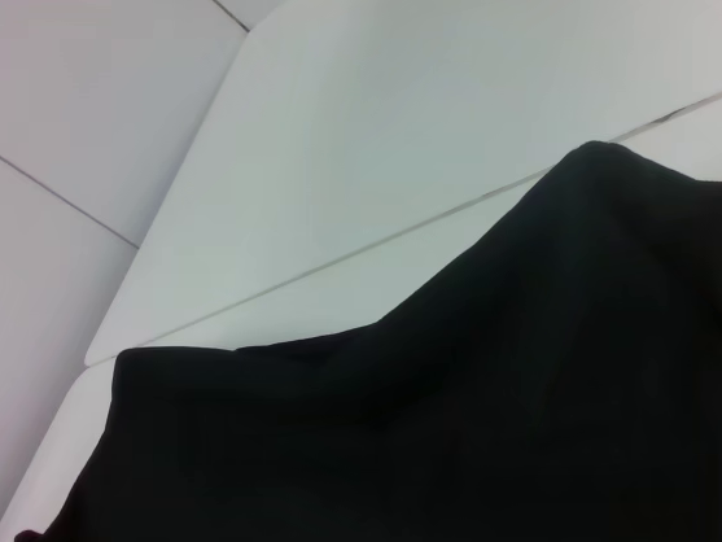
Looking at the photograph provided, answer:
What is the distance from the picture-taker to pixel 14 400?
89.0 centimetres

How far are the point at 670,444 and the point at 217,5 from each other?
1013mm

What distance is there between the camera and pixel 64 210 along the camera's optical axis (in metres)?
0.96

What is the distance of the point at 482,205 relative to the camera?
0.47 m

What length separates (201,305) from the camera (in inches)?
28.35

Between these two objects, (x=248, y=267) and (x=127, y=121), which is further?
(x=127, y=121)

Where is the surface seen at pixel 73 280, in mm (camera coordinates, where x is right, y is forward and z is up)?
(-345, 951, -12)

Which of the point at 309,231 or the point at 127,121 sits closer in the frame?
the point at 309,231

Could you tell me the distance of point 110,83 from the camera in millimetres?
1018

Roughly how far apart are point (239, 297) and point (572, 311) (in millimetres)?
385

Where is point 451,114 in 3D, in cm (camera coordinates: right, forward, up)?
(6.5, 56.5, 11.3)

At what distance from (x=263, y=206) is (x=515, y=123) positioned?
0.31 meters

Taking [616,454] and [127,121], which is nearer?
[616,454]

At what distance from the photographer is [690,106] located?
384mm

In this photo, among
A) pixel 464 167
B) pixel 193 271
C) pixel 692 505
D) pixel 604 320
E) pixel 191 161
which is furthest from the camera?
pixel 191 161

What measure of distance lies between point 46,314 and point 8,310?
4.2cm

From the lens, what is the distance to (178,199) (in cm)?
97.6

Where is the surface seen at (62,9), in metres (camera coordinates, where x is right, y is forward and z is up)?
(-0.371, 0.991, 0.326)

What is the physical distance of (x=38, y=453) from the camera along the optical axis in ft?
2.74

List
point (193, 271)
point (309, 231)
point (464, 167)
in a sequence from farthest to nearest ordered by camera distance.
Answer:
point (193, 271), point (309, 231), point (464, 167)

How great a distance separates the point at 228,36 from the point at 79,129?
281 mm

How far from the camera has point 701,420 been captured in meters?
0.28

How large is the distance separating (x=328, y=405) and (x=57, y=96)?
2.347 ft
